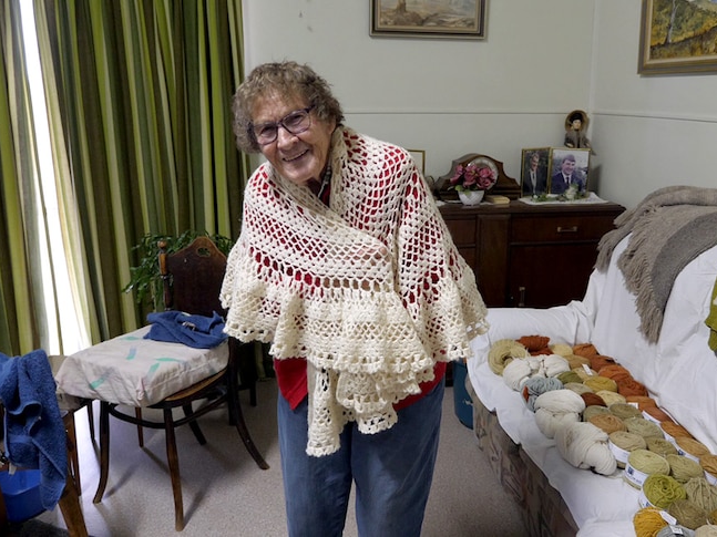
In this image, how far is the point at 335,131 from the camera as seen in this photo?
1282 millimetres

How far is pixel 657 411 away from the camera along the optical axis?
1966 mm

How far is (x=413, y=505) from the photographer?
4.66ft

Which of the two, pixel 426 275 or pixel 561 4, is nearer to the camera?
pixel 426 275

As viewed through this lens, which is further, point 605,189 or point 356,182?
point 605,189

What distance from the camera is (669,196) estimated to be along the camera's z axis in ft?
7.51

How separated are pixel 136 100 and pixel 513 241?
1750mm

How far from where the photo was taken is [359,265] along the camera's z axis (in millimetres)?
1215

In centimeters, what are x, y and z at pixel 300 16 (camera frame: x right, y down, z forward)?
(-26, -116, 302)

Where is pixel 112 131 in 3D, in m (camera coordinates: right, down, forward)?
(-1.04, -0.58, 2.86)

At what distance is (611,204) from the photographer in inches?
117

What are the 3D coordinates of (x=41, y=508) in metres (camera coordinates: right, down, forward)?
(-1.02, 0.78, 2.19)

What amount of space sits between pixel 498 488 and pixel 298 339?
1.33m

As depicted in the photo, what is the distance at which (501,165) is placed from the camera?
3.10 m

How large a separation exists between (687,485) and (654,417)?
379 mm

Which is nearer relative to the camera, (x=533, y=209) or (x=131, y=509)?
(x=131, y=509)

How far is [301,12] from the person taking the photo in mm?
3013

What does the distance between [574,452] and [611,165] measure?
184 centimetres

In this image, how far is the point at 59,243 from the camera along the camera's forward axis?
296 centimetres

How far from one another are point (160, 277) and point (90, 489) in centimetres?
82

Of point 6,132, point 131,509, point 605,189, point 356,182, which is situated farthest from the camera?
point 605,189

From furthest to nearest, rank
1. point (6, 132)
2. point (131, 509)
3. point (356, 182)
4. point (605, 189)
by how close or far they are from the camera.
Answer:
point (605, 189) > point (6, 132) > point (131, 509) > point (356, 182)

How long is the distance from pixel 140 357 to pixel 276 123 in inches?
50.5
